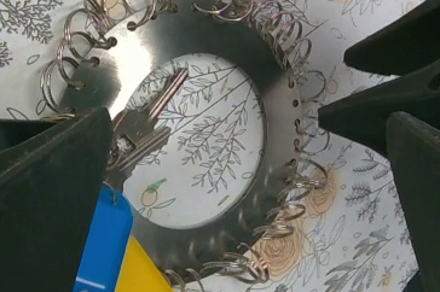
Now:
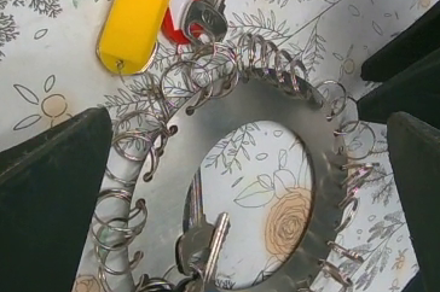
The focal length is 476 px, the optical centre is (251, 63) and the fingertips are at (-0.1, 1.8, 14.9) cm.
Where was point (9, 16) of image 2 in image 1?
[2, 43]
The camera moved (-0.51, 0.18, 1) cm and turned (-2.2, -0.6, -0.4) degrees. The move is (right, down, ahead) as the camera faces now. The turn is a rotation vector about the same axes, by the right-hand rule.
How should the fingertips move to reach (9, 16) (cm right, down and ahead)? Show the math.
Match in image 1: (2, 43)
Lens distortion: small
With the camera's turn undone = (2, 43) rotated by (2.2, 0.6, 0.4) degrees = (8, 23)
Disparity in y = 23 − 16 = 7 px, too small to triangulate
Estimated depth ≈ 17.4 cm
Right of the camera ≈ -9.0 cm
Down from the camera ≈ -1.7 cm
From the fingertips = (right, down, depth) − fingertips = (-9.0, -1.7, 17.4) − (-0.1, 1.8, 14.9) = (-8.9, -3.5, 2.5) cm
Between the fingers? no
